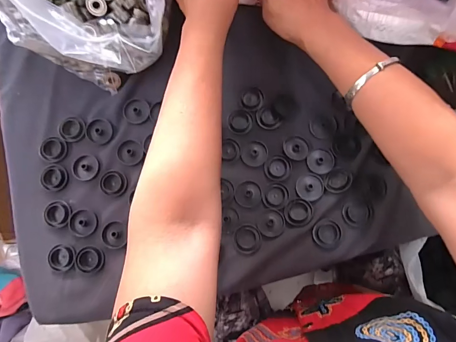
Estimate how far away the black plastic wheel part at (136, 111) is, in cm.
41.0
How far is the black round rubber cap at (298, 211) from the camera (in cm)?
38.4
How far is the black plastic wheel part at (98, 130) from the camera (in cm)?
40.5
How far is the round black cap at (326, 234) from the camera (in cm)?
37.9
